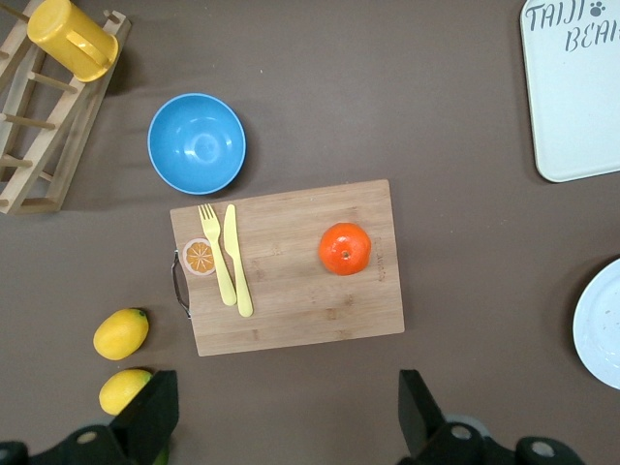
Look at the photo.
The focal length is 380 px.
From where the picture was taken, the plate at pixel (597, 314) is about 0.567 m away.
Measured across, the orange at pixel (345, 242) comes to 0.070 m.
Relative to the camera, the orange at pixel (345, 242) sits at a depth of 0.504 m.
